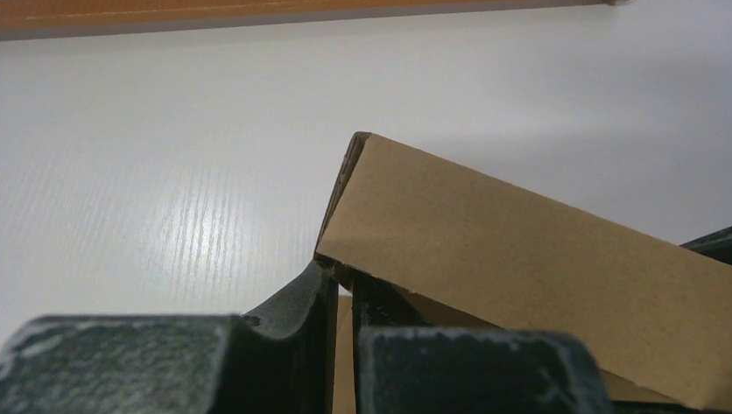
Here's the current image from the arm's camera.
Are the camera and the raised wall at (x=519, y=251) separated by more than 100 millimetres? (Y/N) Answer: N
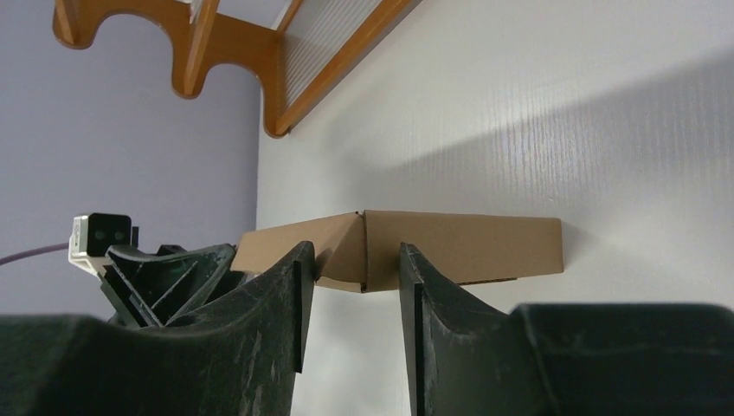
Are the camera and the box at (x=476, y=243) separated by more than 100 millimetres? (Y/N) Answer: Y
